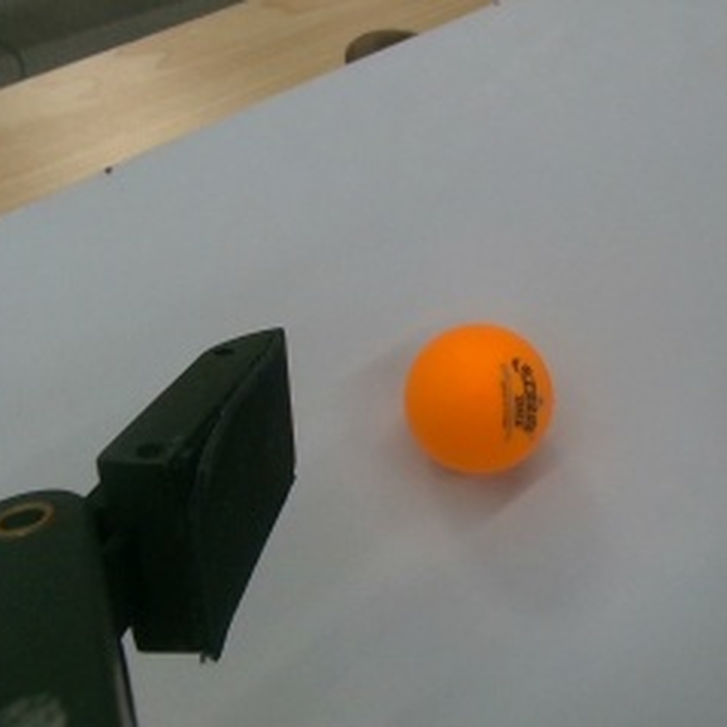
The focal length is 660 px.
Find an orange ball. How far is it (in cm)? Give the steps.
Position in the image: (480, 386)
Edge pixels: (480, 325), (480, 474)
Apparent size = 474 - 325 = 149 px
Physical size ≈ 3.9 cm
Depth = focal length * physical size / apparent size = 660 * 3.9 / 149 = 17.3 cm
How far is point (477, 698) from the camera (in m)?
0.159
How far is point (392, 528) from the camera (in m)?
0.179
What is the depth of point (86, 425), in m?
0.189
